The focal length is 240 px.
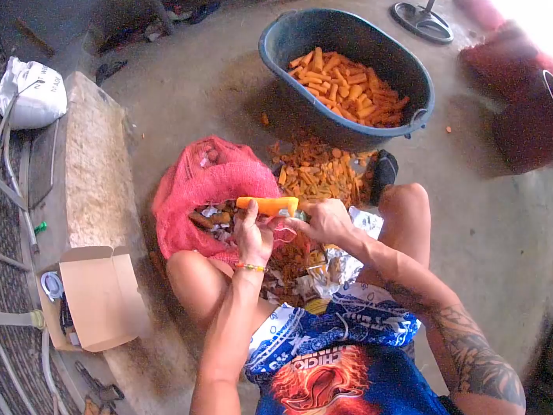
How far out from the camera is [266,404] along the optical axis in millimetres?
283

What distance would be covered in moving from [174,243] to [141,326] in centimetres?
32.0

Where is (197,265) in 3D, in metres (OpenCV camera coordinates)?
(-0.161, 0.118, 0.464)

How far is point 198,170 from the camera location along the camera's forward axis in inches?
29.75

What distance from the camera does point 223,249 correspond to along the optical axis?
0.797 m

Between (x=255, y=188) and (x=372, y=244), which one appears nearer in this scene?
(x=372, y=244)

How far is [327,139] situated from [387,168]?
279mm

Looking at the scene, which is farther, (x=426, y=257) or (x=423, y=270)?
(x=426, y=257)

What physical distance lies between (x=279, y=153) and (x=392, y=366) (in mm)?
846

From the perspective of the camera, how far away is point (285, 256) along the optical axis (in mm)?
844

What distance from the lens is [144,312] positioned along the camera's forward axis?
0.666m

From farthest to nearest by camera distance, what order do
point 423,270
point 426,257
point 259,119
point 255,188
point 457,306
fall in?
point 259,119
point 255,188
point 426,257
point 423,270
point 457,306

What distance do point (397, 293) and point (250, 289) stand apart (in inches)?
11.13

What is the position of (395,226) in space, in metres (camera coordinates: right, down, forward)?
(0.255, 0.039, 0.470)

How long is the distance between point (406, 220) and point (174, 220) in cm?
66.0

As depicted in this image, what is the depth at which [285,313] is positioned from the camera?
0.531 m

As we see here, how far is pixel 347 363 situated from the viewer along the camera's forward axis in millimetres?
376

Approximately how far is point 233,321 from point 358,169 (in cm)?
76.8

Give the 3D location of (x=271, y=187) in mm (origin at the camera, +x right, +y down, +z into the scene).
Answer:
(-14, -60, 715)

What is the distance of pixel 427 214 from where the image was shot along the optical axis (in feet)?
1.456

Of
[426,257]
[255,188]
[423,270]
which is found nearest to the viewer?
[423,270]

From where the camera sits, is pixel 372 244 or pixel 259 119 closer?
pixel 372 244

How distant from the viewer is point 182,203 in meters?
0.730
